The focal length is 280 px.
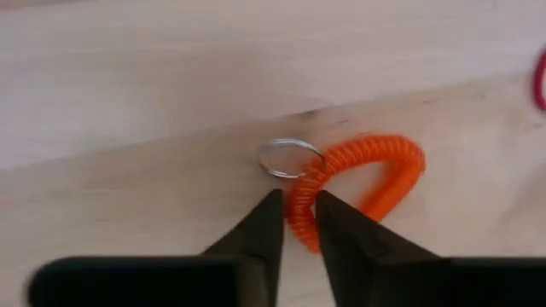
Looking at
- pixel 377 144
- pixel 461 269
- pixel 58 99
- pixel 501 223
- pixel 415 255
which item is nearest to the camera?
pixel 461 269

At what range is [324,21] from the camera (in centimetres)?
9.5

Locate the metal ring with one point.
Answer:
[291, 158]

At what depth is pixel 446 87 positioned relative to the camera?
4.36 inches

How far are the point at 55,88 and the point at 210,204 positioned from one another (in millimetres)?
61

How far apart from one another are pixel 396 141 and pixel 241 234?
74 millimetres

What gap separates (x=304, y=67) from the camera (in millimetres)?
98

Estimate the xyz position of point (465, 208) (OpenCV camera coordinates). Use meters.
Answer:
(0.089, 0.024, 0.128)

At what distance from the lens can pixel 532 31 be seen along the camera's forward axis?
11.3cm

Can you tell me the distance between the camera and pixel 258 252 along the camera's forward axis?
0.199ft

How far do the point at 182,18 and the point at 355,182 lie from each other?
0.280 ft

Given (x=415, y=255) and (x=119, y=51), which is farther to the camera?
(x=119, y=51)

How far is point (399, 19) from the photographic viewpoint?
0.100 meters

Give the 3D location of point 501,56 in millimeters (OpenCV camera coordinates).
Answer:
(93, -41, 113)

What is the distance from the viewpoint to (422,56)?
10.6cm

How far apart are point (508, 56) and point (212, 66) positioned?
12.0cm

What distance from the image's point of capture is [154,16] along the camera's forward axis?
85 millimetres

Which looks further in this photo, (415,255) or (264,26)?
(264,26)
